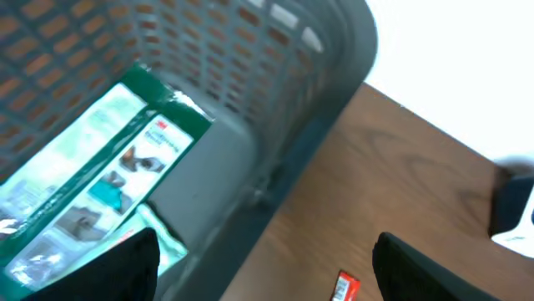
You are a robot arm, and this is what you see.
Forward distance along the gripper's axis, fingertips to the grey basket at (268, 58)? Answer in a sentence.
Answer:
Measured along the approach axis, the fingertips are short of the grey basket by 22.1 cm.
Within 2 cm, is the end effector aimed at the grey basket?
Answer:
No
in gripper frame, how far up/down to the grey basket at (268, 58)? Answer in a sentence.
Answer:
The TCP, moving up or down in the tool frame to center on the grey basket at (268, 58), needs to go 3.4 cm up.
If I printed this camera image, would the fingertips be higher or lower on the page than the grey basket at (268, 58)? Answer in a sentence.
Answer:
The fingertips are lower in the camera image.
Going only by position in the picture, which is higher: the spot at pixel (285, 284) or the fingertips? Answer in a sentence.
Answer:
The fingertips are higher in the picture.
